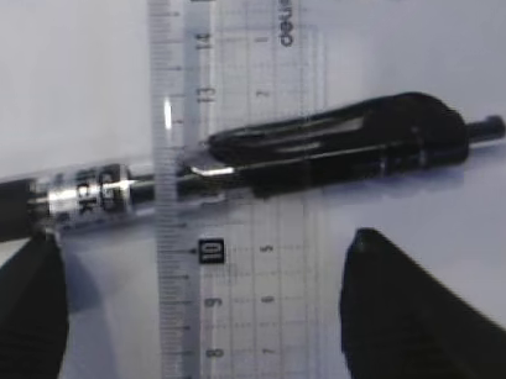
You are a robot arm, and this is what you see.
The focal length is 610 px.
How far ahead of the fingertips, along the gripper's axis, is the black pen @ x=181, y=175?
I'd say 0.007 meters.
